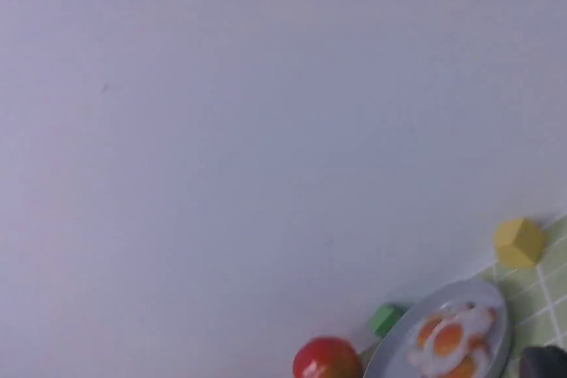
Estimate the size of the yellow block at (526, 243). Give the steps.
True span: about 4.6 cm
Edges: (494, 243), (544, 243)
Span in the image = 544 - 494 = 50 px
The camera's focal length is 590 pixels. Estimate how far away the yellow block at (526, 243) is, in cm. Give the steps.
Depth = focal length * true span / span in the image = 590 * 4.6 / 50 = 54.3 cm
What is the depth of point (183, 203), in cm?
63.4
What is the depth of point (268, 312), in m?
0.705
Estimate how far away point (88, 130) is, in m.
0.600
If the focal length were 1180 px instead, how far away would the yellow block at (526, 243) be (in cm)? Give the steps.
Depth = focal length * true span / span in the image = 1180 * 4.6 / 50 = 108.6 cm
